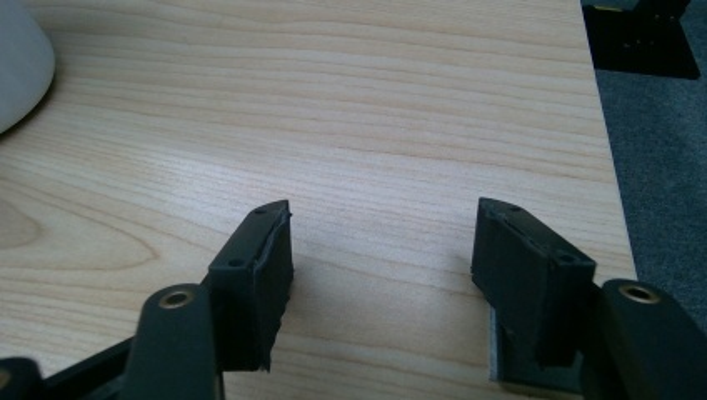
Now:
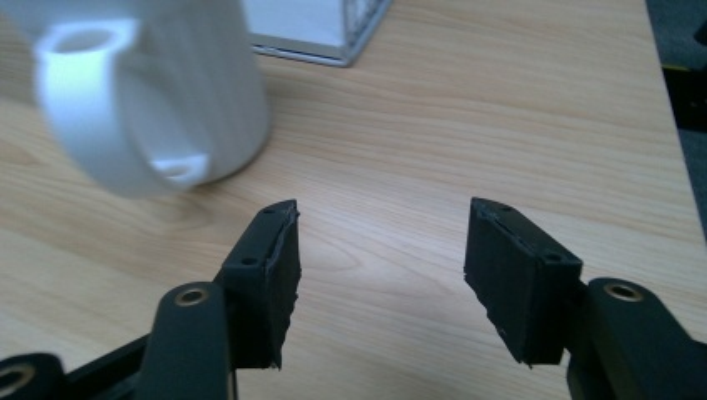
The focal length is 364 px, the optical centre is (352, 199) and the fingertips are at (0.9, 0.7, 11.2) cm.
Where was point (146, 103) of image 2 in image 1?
out of view
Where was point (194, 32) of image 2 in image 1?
out of view
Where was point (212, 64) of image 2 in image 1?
out of view
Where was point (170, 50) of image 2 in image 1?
out of view
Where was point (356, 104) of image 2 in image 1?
[189, 37]
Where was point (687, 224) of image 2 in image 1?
[597, 158]
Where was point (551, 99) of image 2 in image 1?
[442, 16]
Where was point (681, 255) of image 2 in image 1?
[588, 200]
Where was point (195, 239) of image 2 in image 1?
out of view
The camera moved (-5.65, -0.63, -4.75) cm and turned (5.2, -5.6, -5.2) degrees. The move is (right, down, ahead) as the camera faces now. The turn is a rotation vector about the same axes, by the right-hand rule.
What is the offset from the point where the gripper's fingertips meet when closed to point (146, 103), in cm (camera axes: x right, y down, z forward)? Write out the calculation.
Same point in image 1: out of view, so can't triangulate
Estimated depth ~ 15.1 cm
Right of the camera = (x - centre x) * depth / focal length = (146 - 352) * 15.1 / 364 = -8.5 cm
Down from the camera = (y - centre y) * depth / focal length = (103 - 199) * 15.1 / 364 = -4.0 cm
From the fingertips = (right, down, depth) - fingertips = (-8.5, -4.0, 15.1) - (0.9, 0.7, 11.2) = (-9.4, -4.7, 3.9) cm
If I closed now, would that point be between the fingertips? no
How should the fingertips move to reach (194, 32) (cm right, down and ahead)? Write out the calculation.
Same point in image 1: out of view, so can't triangulate
Estimated depth ~ 14.1 cm
Right of the camera = (x - centre x) * depth / focal length = (194 - 352) * 14.1 / 364 = -6.1 cm
Down from the camera = (y - centre y) * depth / focal length = (32 - 199) * 14.1 / 364 = -6.5 cm
From the fingertips = (right, down, depth) - fingertips = (-6.1, -6.5, 14.1) - (0.9, 0.7, 11.2) = (-7.0, -7.2, 2.9) cm
If I closed now, would that point be between the fingertips? no
